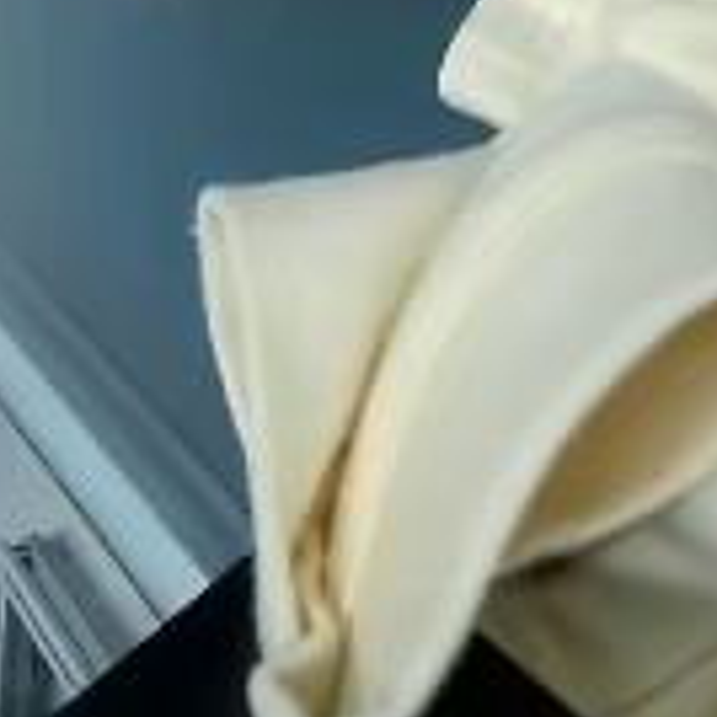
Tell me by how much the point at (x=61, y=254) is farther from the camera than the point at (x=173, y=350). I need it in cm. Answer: 9.4 cm
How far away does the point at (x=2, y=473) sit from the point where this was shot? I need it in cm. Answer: 70.5 cm
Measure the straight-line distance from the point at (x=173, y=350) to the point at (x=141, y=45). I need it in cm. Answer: 13.0 cm
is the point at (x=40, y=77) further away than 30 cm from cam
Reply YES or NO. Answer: YES
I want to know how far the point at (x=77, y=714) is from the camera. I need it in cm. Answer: 12.8 cm
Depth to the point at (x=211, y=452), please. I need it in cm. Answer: 49.6 cm
